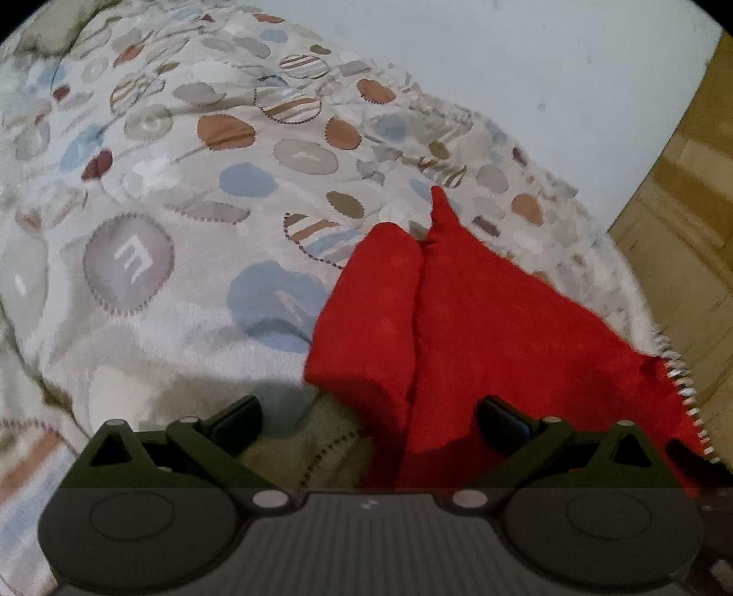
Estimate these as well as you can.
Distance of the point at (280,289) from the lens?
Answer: 19.1 cm.
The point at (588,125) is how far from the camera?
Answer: 105.6 cm.
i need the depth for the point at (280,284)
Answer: 19.4 cm.
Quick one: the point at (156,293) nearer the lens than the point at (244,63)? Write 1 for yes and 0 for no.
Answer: 1
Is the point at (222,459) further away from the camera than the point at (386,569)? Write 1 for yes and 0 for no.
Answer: 1
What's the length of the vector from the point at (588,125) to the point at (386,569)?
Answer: 162.5 cm.
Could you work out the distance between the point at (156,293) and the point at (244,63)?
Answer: 38.2 cm.
